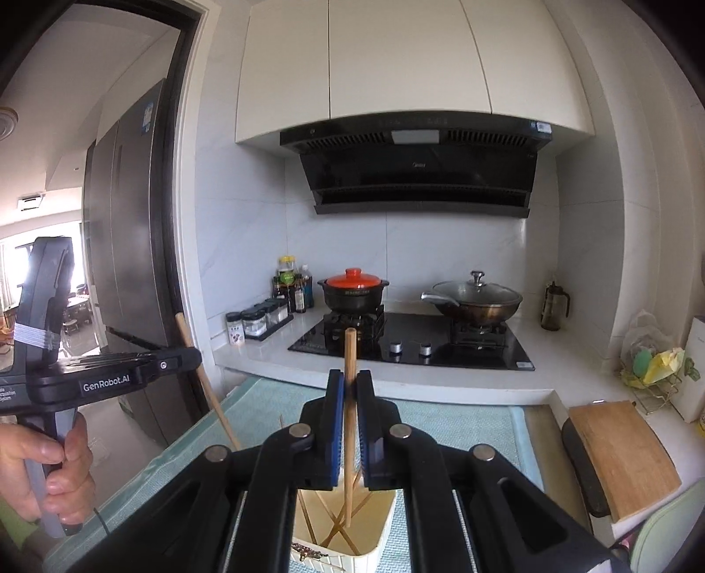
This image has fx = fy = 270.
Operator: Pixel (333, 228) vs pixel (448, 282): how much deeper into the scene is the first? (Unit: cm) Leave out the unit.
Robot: 23.6
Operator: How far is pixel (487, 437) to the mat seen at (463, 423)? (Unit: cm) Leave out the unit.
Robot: 6.9
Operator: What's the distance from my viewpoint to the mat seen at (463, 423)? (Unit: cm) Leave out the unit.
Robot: 54.2
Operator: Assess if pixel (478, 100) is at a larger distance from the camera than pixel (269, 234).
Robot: Nope.
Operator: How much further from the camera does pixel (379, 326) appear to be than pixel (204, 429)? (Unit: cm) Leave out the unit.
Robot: 43.3
